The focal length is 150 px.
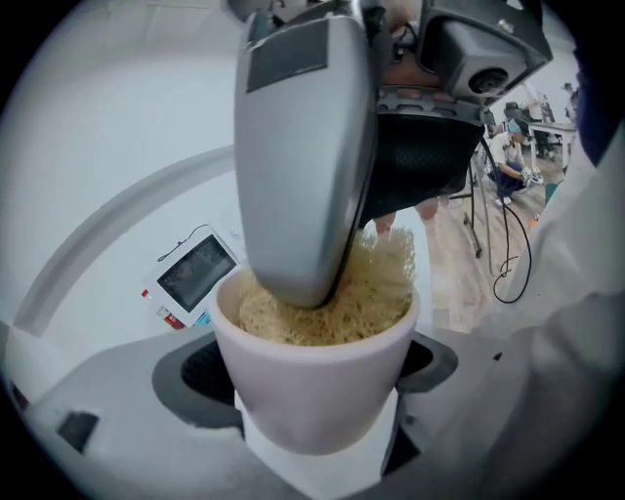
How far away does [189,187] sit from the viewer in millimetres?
796

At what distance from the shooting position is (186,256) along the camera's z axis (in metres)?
0.427

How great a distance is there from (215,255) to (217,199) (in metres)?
0.668

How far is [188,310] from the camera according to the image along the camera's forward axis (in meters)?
0.407

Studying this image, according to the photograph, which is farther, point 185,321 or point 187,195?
point 187,195

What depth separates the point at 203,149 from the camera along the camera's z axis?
0.754 metres

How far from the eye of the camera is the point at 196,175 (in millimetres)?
831

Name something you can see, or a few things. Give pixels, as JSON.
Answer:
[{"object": "pale pink cup", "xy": [314, 386]}]

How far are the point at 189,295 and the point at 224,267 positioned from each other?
0.546ft

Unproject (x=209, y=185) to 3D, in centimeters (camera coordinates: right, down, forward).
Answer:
(-75.4, -46.5, 90.5)

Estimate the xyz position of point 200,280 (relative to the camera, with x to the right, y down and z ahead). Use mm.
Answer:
(-407, 119, 457)

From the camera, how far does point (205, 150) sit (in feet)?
2.504

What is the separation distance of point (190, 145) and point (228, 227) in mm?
757

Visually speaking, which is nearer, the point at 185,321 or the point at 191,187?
the point at 185,321

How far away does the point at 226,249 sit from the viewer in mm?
538

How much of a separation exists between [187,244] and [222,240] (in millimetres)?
132

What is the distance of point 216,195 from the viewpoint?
942mm
